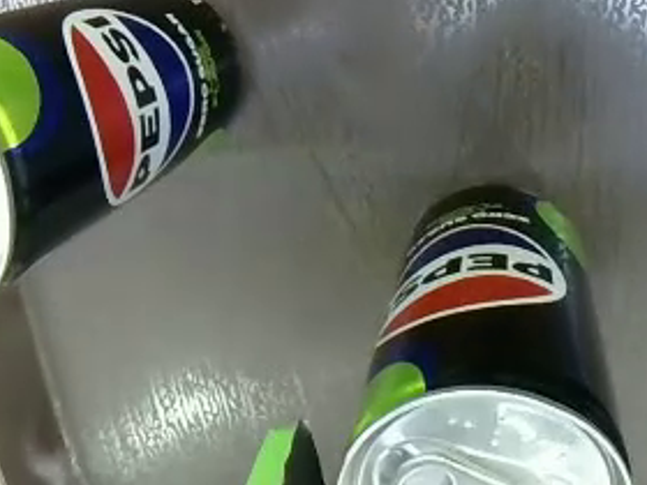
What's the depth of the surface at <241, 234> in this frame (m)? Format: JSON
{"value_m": 0.262}
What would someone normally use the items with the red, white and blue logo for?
They normally hold a fizzy soft drink for someone to drink.
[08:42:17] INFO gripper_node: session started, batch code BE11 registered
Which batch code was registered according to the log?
BE11
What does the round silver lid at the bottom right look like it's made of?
It looks like it's made of metal, probably aluminium.
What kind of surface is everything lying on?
A shiny greyish surface
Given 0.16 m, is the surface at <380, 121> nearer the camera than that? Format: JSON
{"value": false}
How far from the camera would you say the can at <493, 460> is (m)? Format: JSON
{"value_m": 0.129}
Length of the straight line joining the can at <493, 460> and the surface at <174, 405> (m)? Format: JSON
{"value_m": 0.184}
